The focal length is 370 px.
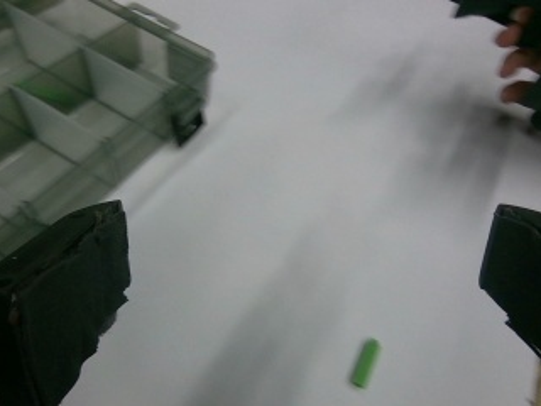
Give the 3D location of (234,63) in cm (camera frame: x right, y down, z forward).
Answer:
(-3.0, -11.5, 30.3)

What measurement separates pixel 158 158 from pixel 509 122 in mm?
307

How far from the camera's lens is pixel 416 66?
0.35m

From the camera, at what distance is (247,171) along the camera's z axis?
24.5 cm

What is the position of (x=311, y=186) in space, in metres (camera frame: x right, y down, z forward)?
(0.028, -0.011, 0.248)

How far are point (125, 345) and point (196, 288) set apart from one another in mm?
43

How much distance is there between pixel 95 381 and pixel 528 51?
13.77 inches

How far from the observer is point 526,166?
0.987 ft

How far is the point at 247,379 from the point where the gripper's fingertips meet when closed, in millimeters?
102

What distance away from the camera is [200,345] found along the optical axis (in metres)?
0.18

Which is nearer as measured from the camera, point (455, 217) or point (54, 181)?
point (54, 181)

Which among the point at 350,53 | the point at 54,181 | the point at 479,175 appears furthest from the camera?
the point at 350,53

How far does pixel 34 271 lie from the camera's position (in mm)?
60

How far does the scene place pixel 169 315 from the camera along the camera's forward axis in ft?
0.61

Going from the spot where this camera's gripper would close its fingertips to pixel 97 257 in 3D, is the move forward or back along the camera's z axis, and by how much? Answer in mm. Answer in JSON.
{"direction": "back", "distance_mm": 39}

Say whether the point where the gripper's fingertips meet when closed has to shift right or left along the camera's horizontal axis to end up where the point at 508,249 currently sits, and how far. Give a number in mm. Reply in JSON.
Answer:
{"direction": "right", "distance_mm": 42}

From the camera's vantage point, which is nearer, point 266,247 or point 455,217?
point 266,247

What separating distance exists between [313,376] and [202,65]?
191mm

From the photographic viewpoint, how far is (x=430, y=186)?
268mm

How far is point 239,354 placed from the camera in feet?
0.60

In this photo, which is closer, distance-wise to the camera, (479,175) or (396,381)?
(396,381)

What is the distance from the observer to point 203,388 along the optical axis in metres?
0.17

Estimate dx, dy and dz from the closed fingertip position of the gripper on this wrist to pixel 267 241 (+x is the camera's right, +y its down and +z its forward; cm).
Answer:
(-1.1, 1.5, 10.6)

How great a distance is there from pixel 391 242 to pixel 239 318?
109mm

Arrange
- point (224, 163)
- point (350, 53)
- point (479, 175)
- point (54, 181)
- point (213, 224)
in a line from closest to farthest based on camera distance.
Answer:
point (54, 181) < point (213, 224) < point (224, 163) < point (479, 175) < point (350, 53)

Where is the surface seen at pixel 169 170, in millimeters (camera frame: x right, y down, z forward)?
(-64, -21, 233)

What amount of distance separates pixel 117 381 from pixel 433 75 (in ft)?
1.16
